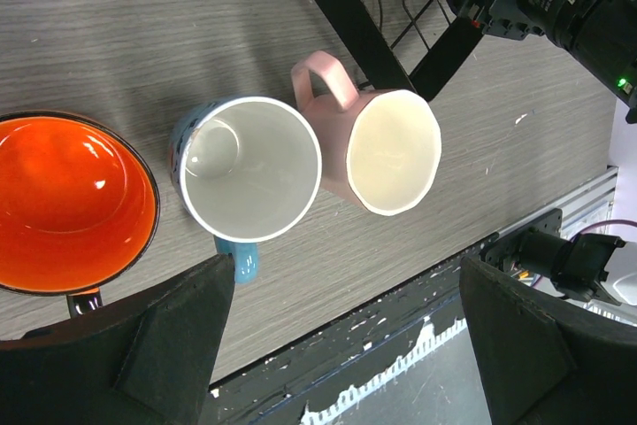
Which would survive longer if the image were gradually cropped from the left: the light blue cup @ (243, 142) or the pink cup @ (376, 128)?
the pink cup
Does the light blue cup @ (243, 142) sit sideways between the orange cup @ (69, 195) and the image's left edge?
no
Which way could the pink cup @ (376, 128) slide in the image and risk hitting the orange cup @ (69, 195), left or right?
left
